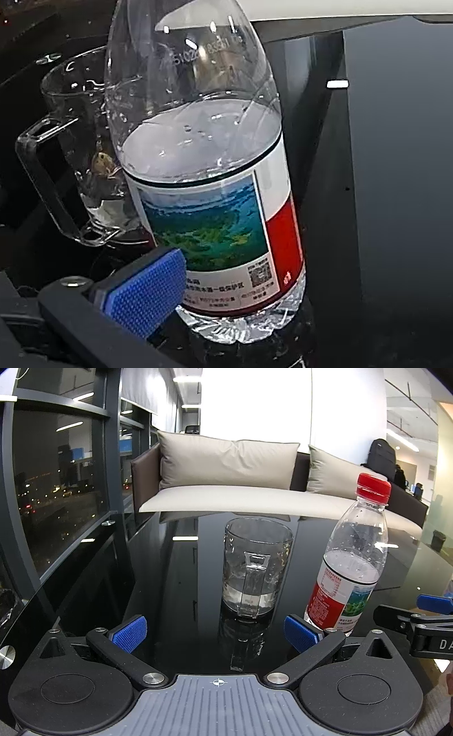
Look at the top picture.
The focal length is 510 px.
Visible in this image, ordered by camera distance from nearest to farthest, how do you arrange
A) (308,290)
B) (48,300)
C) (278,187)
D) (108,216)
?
(48,300) < (278,187) < (308,290) < (108,216)

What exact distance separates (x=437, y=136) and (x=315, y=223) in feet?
0.418

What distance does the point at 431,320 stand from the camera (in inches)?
8.66

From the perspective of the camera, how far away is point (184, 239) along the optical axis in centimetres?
19.5

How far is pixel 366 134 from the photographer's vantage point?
0.371 m

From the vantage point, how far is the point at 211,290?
21.0 cm

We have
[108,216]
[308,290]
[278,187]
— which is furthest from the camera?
[108,216]

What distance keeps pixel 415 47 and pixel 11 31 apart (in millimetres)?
1489

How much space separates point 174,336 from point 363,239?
118 millimetres

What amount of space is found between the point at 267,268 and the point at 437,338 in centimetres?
8.5

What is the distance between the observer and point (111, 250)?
0.306 metres

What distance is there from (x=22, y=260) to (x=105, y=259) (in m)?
0.065

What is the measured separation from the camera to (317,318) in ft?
0.784

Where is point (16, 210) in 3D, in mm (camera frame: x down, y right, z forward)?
(23, -167, 378)

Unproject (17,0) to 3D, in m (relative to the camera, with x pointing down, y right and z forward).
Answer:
(-0.602, -0.762, 1.596)

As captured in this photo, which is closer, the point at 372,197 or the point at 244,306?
the point at 244,306

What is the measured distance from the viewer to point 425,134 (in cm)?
35.5

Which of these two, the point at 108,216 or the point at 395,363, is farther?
the point at 108,216

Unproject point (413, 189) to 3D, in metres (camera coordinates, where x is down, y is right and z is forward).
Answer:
(0.004, 0.116, 0.304)

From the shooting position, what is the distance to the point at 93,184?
0.283 m

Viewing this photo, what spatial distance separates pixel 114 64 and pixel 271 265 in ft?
0.331

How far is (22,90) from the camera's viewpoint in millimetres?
611

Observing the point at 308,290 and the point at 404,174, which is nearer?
the point at 308,290
